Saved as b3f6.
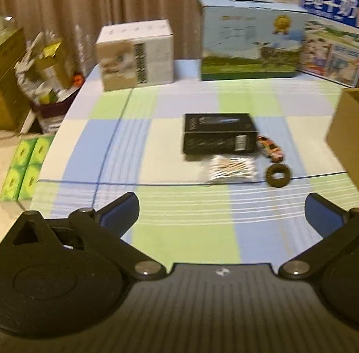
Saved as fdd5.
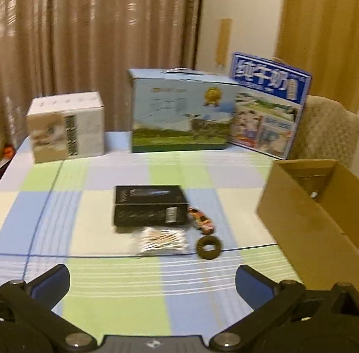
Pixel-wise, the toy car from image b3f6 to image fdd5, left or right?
Left.
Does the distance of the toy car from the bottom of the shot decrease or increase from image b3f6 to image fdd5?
Decrease.
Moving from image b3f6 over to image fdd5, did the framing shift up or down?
Up.
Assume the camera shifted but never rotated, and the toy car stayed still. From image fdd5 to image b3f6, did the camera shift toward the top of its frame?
No.
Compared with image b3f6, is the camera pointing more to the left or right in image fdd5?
Right.
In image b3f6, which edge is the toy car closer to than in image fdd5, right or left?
Right.
